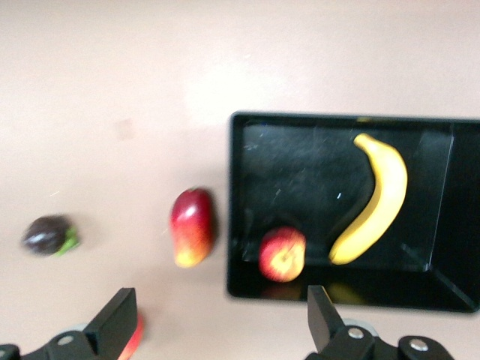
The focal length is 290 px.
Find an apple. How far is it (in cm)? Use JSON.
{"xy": [282, 245], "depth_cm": 40.9}
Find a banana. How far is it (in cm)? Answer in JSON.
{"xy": [376, 217], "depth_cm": 41.7}
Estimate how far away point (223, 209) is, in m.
0.460
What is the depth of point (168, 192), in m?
0.459
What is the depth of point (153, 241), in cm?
47.9
